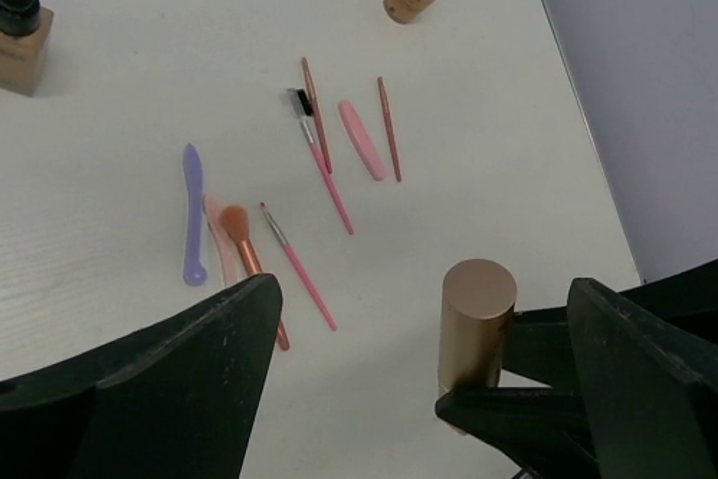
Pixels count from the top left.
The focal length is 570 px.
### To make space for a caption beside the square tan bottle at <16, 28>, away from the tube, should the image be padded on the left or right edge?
left

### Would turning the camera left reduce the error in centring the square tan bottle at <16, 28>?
yes

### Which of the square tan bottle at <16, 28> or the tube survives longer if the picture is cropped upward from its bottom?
the square tan bottle

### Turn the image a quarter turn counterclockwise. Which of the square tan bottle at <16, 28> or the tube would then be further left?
the square tan bottle

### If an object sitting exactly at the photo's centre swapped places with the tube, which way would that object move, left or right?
right

